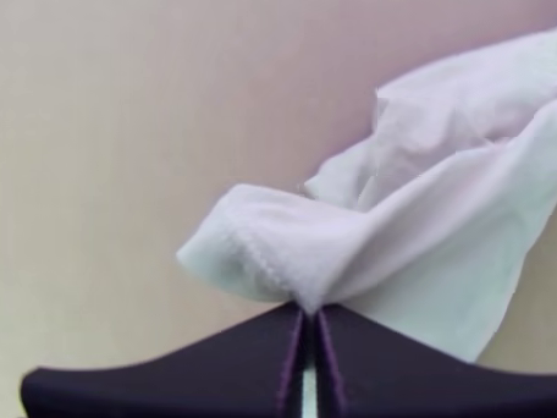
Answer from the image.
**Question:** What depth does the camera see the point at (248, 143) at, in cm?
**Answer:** 32.4cm

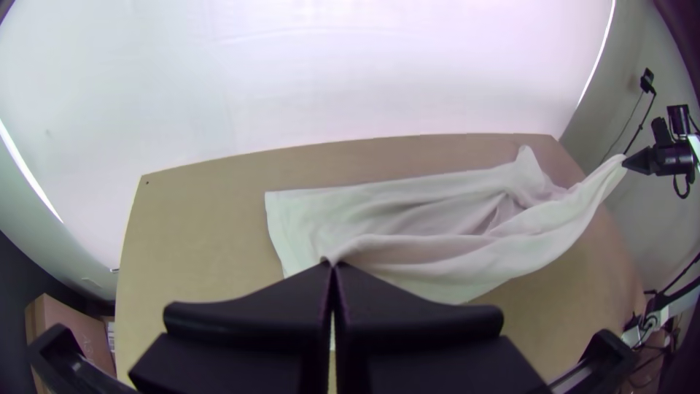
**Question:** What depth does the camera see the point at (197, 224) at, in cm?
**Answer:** 34.5cm

